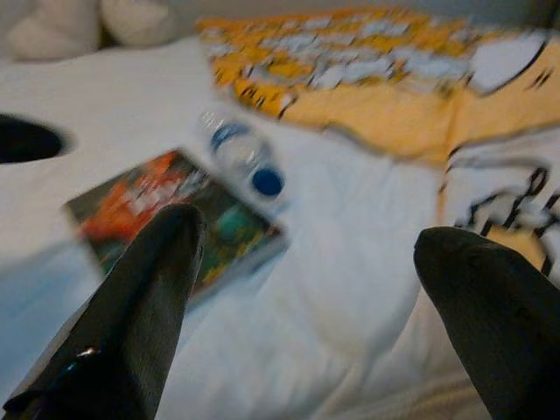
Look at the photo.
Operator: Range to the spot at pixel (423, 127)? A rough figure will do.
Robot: about 41 centimetres
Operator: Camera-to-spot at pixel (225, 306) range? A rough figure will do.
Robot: about 28 centimetres
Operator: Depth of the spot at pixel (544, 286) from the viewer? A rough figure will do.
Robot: about 7 centimetres
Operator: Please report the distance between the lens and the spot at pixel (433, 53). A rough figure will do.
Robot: about 74 centimetres
